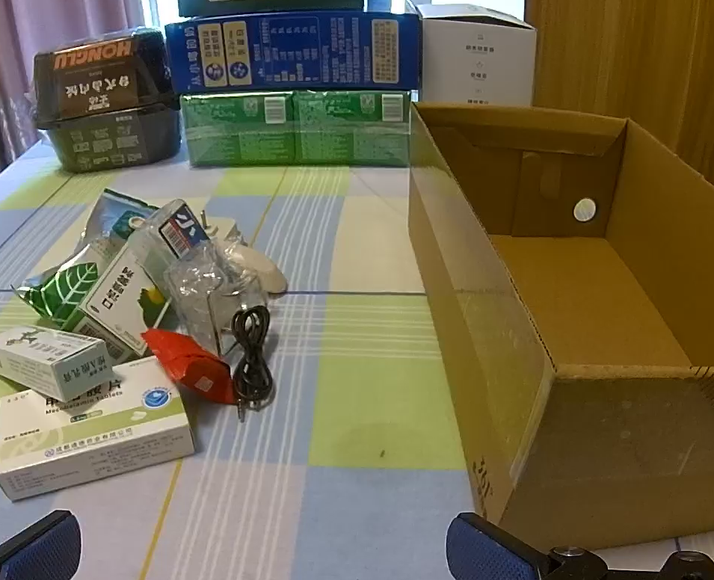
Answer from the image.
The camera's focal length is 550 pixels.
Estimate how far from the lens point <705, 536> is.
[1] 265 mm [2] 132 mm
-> [1] 265 mm
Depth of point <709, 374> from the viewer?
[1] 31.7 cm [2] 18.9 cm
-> [2] 18.9 cm
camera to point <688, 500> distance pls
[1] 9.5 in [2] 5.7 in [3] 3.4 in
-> [1] 9.5 in
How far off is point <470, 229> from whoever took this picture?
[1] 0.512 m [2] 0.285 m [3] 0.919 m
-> [2] 0.285 m
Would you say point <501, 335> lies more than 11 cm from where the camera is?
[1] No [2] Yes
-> [2] Yes
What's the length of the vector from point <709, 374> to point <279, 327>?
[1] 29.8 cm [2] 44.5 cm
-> [1] 29.8 cm
